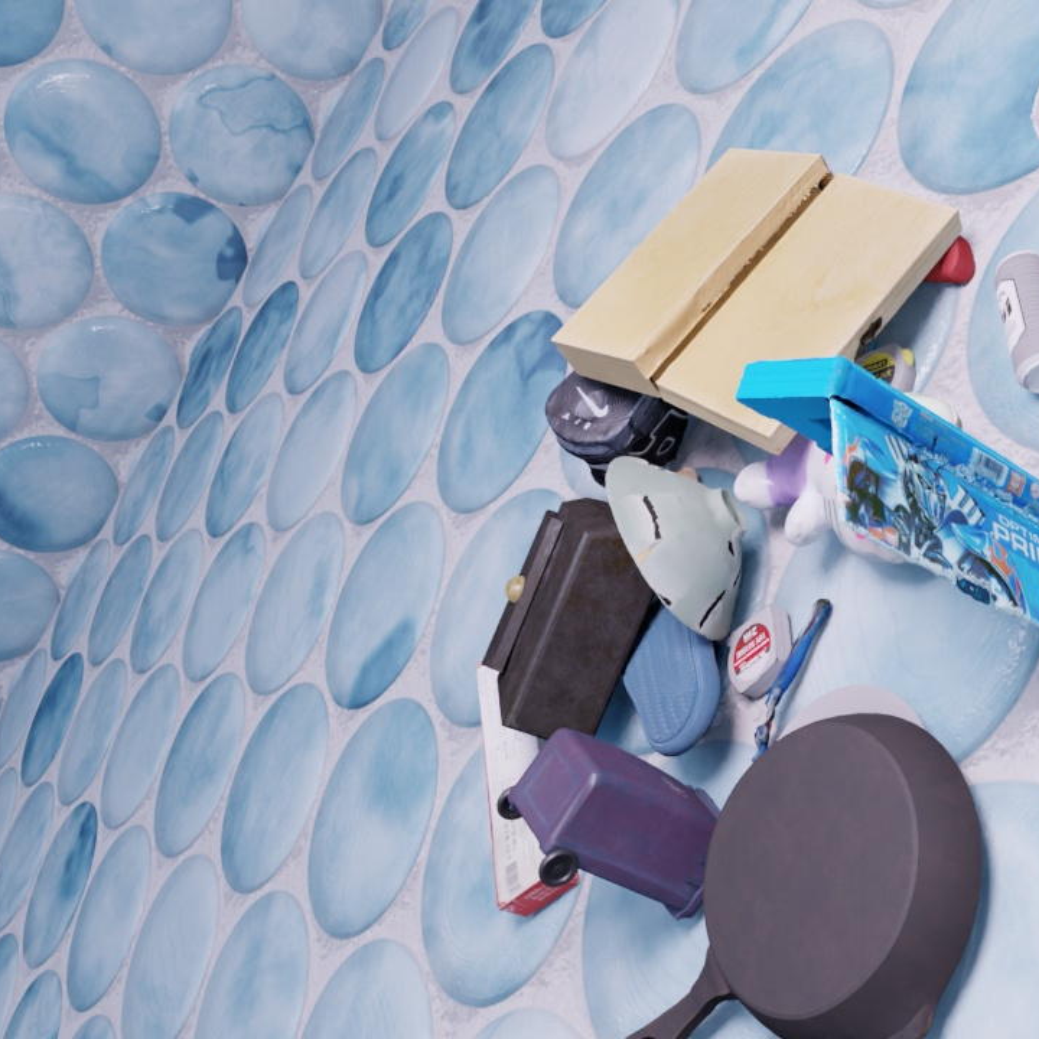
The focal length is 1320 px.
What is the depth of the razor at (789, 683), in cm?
102.1
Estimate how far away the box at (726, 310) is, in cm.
108.0
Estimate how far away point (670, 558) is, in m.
1.040
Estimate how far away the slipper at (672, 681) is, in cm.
110.3
